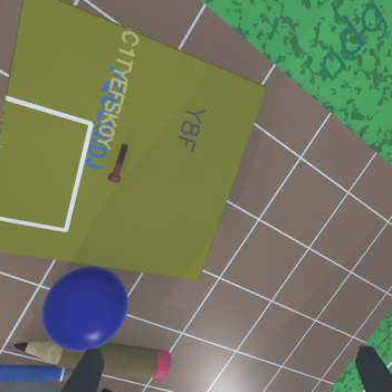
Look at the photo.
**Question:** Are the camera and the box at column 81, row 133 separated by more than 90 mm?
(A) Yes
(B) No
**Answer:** A

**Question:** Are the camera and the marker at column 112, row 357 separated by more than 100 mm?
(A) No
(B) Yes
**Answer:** B

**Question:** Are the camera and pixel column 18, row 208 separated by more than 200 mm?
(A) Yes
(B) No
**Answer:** B

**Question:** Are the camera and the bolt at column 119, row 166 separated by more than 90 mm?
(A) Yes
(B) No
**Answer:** A

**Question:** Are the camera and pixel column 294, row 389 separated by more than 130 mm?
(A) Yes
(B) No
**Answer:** A

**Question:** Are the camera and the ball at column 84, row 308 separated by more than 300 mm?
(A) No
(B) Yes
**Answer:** A

